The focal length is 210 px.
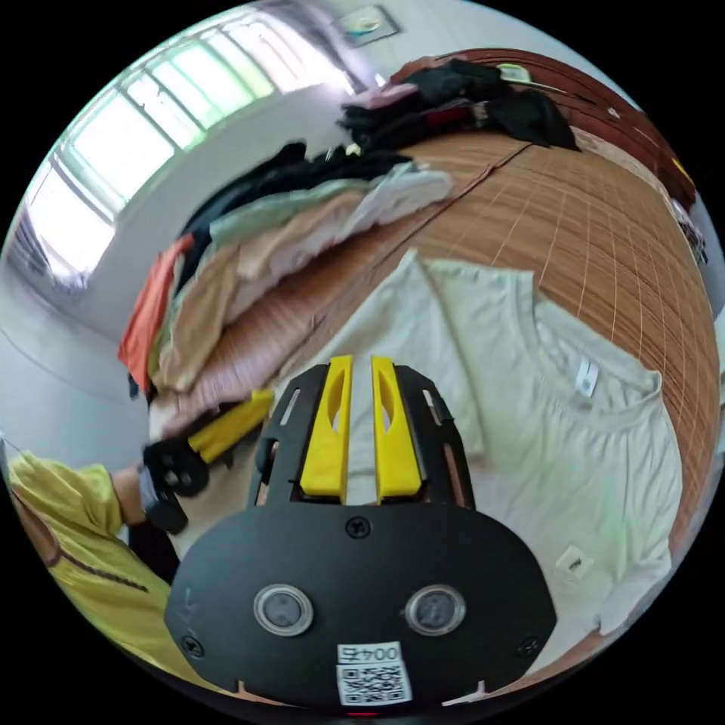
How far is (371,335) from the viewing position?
22.7cm

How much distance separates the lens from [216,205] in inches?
15.02

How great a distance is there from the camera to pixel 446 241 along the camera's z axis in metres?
0.26

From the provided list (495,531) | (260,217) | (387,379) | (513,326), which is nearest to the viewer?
(495,531)

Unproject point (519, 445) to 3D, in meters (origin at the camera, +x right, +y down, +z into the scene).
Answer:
(0.134, 0.068, 0.144)

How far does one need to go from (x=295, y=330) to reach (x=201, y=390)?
0.24 meters

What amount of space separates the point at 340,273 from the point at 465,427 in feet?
0.89

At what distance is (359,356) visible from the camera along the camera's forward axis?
0.743 feet

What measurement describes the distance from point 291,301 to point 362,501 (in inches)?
11.89

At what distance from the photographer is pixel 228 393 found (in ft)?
0.97

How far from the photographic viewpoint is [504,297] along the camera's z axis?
0.19 meters

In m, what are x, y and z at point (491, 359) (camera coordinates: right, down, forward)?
(0.121, -0.007, 0.179)

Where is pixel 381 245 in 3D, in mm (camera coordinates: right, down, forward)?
(28, -187, 295)

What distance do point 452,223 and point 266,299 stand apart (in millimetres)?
348

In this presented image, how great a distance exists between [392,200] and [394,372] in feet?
1.14

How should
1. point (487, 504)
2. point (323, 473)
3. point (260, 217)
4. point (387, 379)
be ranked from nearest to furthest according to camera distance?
point (323, 473) < point (387, 379) < point (487, 504) < point (260, 217)

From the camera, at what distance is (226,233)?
256 mm

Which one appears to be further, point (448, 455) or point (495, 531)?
point (448, 455)

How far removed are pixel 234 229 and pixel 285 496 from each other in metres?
0.38

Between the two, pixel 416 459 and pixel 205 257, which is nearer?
pixel 416 459

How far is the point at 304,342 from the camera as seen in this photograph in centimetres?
27.5

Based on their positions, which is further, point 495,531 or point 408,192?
point 408,192

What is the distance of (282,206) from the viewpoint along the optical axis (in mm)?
264
